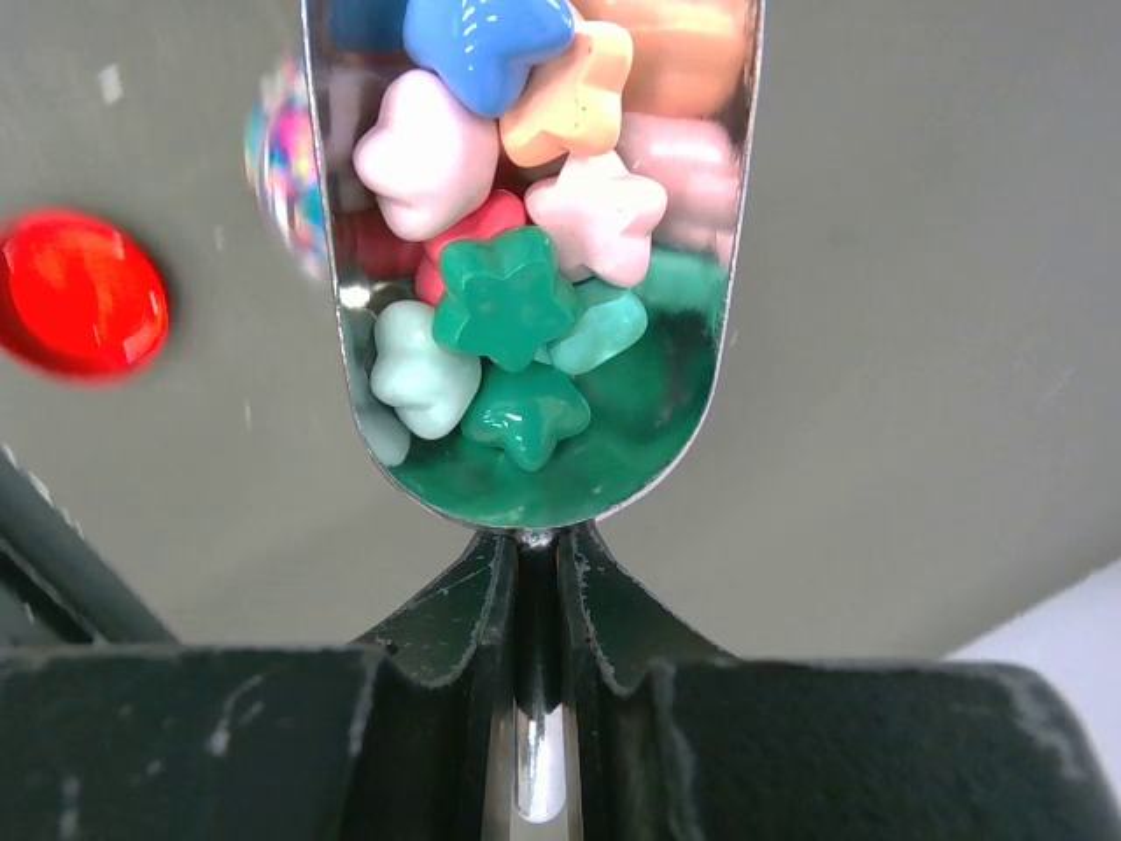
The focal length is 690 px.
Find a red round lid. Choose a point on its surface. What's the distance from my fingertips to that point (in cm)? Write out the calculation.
Where the fingertips would meet: at (543, 519), depth ≈ 14.9 cm
Red round lid: at (83, 296), depth ≈ 26.8 cm
Forward = object depth - fingertip depth = 26.8 - 14.9 = 11.9 cm
Right of the fingertips ≈ -18.5 cm
Down from the fingertips ≈ -7.1 cm
Straight-line distance = √(forward² + right² + down²) = √(11.9² + (-18.5)² + (-7.1)²) = 23.1 cm
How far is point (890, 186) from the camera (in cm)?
35.9
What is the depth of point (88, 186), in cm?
25.8
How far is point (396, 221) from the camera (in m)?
0.110
